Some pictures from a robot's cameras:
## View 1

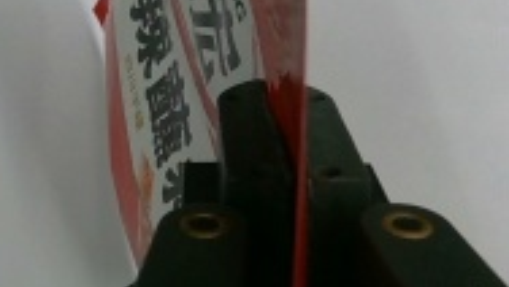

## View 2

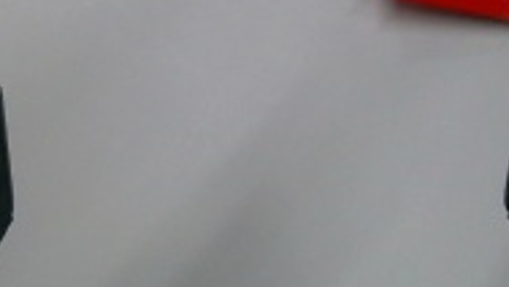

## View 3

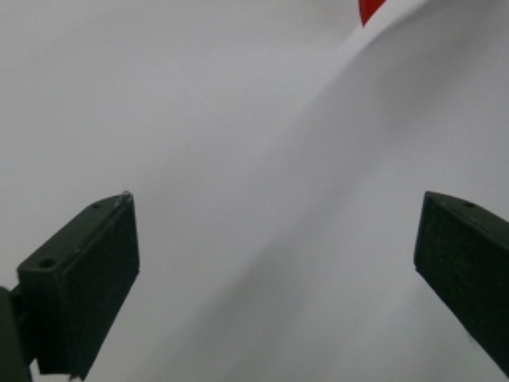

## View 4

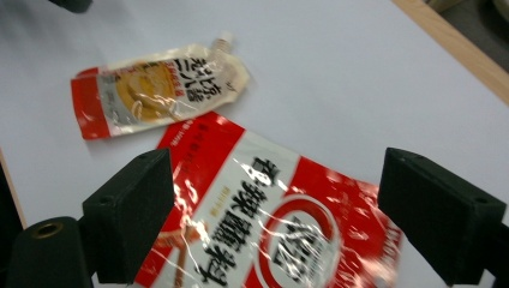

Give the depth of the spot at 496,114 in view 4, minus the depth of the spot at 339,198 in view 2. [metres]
0.131
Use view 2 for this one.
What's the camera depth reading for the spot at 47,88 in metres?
0.196
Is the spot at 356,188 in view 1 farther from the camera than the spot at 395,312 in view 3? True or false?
false
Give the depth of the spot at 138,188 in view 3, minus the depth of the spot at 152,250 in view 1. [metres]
0.110
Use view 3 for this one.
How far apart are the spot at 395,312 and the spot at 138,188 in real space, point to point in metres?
0.132
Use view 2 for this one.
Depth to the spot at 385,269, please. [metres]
0.172
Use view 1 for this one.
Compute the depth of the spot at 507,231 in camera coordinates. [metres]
0.353
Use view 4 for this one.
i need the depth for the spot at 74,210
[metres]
0.207
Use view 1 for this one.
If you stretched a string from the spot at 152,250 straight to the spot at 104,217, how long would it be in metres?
0.220
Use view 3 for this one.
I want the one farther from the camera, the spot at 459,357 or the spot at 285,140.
spot at 285,140
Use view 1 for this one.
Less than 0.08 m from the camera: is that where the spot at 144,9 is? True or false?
false
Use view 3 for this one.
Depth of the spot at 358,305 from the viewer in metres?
0.139
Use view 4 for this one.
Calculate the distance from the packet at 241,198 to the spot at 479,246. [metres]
0.169
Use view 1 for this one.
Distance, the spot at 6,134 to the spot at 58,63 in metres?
0.042
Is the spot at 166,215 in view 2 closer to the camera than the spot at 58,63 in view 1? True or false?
true
